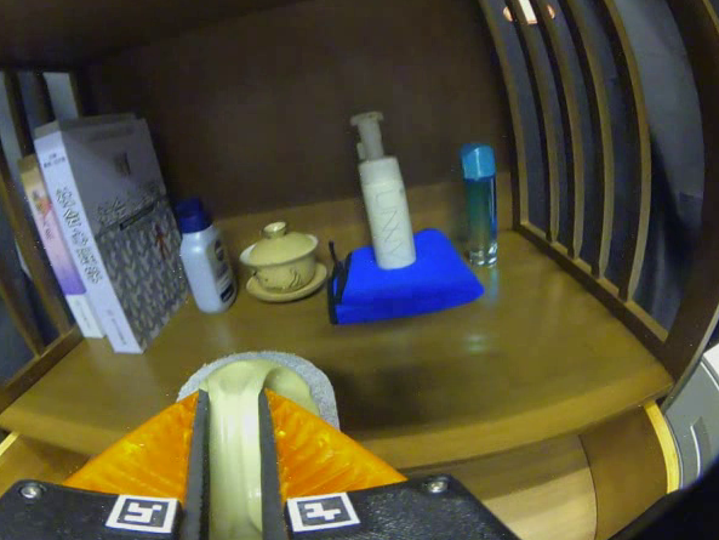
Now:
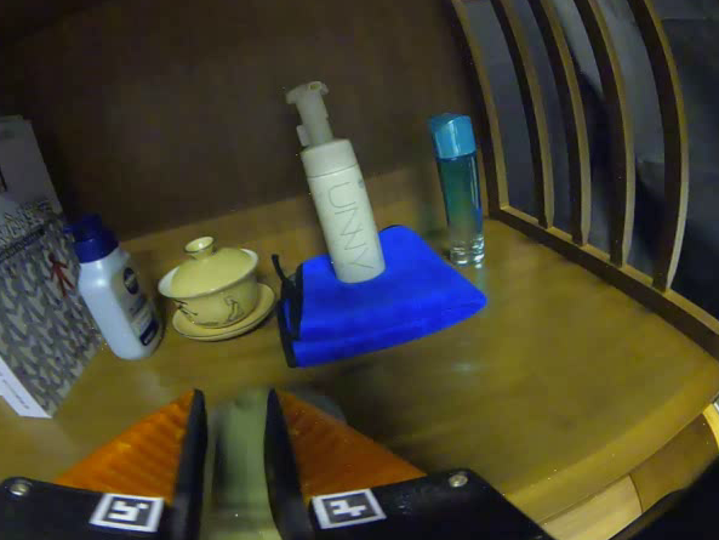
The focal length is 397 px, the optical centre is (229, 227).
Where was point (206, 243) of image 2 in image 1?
[280, 227]
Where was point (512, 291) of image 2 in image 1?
[511, 288]
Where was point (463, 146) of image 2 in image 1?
[485, 169]
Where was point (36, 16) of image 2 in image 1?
[150, 33]
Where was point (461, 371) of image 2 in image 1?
[455, 339]
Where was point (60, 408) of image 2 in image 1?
[149, 346]
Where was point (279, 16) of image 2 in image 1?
[351, 49]
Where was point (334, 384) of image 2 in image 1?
[360, 340]
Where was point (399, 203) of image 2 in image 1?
[436, 210]
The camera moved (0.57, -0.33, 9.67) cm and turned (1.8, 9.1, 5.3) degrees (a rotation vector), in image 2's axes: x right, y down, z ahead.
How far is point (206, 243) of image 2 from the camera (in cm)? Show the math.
Same point in image 1: (280, 227)
Lens distortion: small
Without the rotation = (280, 227) rotated by (-1.8, -9.1, -5.3) degrees = (217, 238)
Parallax in x = 217 - 206 = 11 px
Pixels from centre = 217 - 229 = -12 px
Depth = (focal length * move right - pixels from centre * move ahead) / parallax = (397 * 0.57 - (-12) * 9.67) / 11 = (226.29 - (-116.04)) / 11 = 342.33 / 11 = 31.1 cm
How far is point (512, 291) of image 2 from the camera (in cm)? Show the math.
Same point in image 1: (511, 288)
Lens distortion: too large to triangulate
Depth ≈ 23.4 cm
